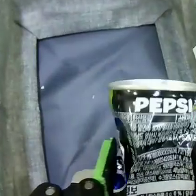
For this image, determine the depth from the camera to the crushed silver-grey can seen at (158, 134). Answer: Roughly 12 cm
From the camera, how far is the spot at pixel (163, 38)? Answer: Roughly 31 cm
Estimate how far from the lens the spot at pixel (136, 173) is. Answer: Roughly 12 cm
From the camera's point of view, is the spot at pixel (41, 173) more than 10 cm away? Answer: Yes
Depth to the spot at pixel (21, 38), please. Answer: Roughly 31 cm
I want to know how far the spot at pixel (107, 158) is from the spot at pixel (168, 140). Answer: Roughly 4 cm
